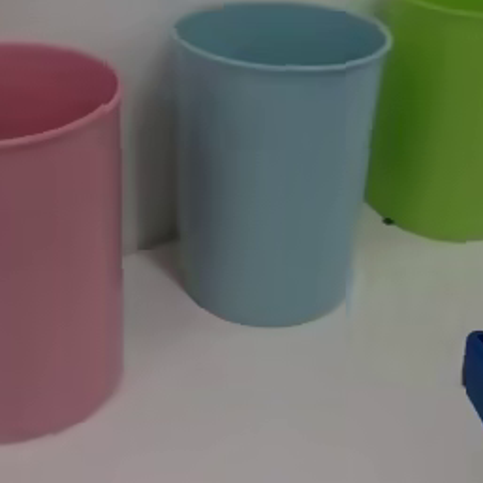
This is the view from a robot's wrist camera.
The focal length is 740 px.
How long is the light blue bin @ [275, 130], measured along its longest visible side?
0.265 metres

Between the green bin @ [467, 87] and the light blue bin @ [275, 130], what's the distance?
0.223 metres

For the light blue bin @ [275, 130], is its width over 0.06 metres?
Yep

